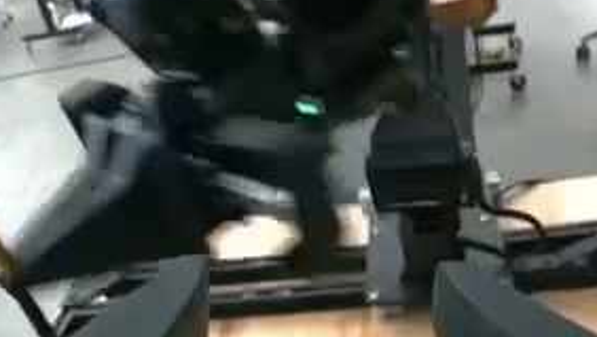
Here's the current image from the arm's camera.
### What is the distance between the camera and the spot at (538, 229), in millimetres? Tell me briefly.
The spot at (538, 229) has a depth from the camera of 636 mm.

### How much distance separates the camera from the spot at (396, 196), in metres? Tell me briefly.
Looking through the camera, the spot at (396, 196) is about 0.570 m away.

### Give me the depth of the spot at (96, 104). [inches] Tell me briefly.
The estimated depth of the spot at (96, 104) from the camera is 12.4 in.

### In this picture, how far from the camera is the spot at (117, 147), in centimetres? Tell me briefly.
Relative to the camera, the spot at (117, 147) sits at a depth of 26.7 cm.

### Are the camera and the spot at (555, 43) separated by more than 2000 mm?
Yes.

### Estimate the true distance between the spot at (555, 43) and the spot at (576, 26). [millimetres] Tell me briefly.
Going straight from the spot at (555, 43) to the spot at (576, 26) covers 256 mm.

